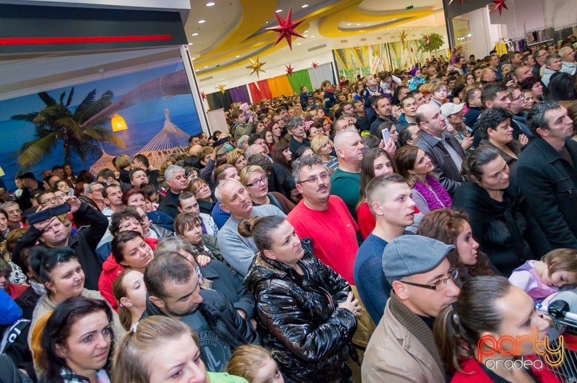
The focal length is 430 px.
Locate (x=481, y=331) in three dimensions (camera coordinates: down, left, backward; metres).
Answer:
(0.46, -0.63, -1.39)

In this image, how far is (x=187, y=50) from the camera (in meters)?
9.28

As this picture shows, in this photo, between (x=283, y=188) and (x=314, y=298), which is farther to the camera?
(x=283, y=188)

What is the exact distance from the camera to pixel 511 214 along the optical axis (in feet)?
9.11

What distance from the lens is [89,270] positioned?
3.59 m

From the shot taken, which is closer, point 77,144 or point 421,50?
point 77,144

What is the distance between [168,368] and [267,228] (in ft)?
2.76

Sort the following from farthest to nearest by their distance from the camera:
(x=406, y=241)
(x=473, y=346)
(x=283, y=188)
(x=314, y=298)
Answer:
(x=283, y=188)
(x=314, y=298)
(x=406, y=241)
(x=473, y=346)

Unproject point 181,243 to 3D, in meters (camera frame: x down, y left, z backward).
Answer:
(0.32, 0.66, -2.62)

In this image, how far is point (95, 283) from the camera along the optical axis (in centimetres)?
361

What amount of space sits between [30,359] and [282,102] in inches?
555

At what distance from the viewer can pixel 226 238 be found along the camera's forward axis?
114 inches

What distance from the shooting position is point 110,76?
28.1ft

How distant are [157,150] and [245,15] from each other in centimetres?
636

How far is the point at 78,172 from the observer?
837cm

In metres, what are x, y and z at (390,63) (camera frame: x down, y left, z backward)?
(-9.10, -7.27, -30.38)

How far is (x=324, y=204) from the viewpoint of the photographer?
9.22 feet

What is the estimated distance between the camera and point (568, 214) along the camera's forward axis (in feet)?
9.34

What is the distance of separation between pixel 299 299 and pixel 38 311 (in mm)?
1628

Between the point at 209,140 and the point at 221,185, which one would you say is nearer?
the point at 221,185

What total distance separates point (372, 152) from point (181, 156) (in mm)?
4637

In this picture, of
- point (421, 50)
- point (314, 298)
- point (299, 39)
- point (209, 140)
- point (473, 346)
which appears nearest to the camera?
point (473, 346)

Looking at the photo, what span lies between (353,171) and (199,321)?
1.88 metres
